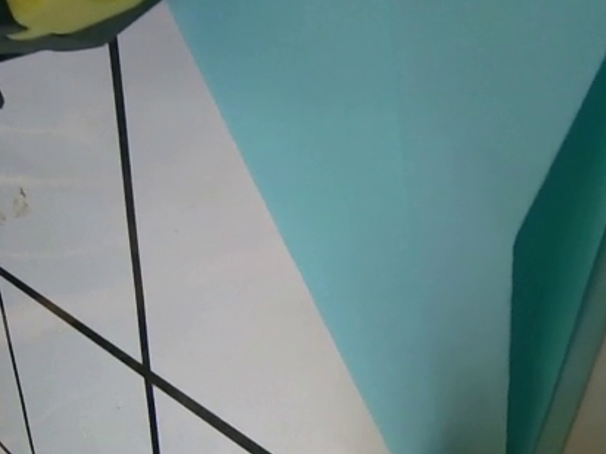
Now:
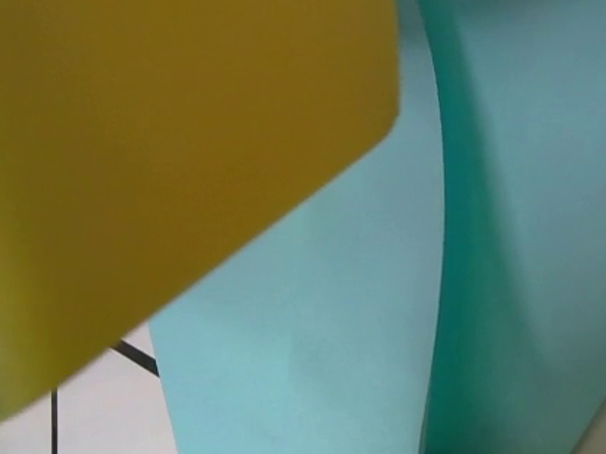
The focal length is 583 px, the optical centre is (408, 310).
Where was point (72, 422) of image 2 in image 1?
[149, 105]
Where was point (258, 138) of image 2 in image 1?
out of view
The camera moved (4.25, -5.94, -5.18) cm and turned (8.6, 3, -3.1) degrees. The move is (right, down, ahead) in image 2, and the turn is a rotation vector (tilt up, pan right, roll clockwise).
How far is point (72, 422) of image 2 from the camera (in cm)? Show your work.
Same point in image 1: (149, 105)
Lens distortion: small
With the camera's turn undone = (149, 105) rotated by (-8.6, -3, 3.1) degrees = (132, 181)
Shift in y = 181 - 422 = -241 px
Pixels from centre = 181 - 310 = -129 px
Depth = (focal length × move down - pixels from centre × move ahead) / shift = (583 × (-5.94) - (-129) × (-5.18)) / (-241) = (-3463.02 - 668.22) / (-241) = -4131.24 / (-241) = 17.1 cm
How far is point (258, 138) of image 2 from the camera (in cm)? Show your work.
Same point in image 1: out of view, so can't triangulate
Depth by eye ≈ 4.0 cm
